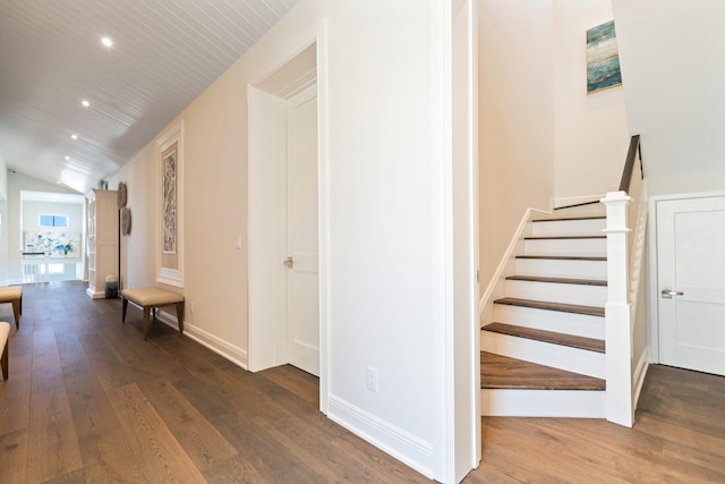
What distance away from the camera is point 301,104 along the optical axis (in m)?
2.75

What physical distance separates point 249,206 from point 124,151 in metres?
4.46

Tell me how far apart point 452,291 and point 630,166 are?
81.9 inches

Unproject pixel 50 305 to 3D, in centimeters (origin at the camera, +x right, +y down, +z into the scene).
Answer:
(-540, 110, 577)

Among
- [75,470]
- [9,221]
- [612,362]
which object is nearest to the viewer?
[75,470]

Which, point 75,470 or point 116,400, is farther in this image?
point 116,400

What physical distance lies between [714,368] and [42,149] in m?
10.1

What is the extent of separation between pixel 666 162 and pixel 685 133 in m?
0.36

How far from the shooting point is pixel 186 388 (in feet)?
7.95

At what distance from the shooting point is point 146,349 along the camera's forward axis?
10.9 ft

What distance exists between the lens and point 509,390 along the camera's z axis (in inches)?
79.4

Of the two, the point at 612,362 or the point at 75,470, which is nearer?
the point at 75,470

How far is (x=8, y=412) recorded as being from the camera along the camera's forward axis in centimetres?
207

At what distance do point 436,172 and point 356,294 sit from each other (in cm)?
81

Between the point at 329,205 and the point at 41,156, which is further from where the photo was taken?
the point at 41,156

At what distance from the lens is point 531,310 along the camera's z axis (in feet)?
8.32

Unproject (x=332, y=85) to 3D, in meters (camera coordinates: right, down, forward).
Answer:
(-0.18, -0.95, 2.03)

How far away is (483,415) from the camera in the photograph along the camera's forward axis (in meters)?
2.04

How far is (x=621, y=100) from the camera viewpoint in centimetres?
376

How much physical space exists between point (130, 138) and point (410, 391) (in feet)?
18.3

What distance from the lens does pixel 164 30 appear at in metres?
2.66

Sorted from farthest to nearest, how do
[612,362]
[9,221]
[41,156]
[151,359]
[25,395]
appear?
[9,221] → [41,156] → [151,359] → [25,395] → [612,362]

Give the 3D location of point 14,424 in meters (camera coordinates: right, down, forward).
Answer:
(-2.01, 1.05, 1.93)
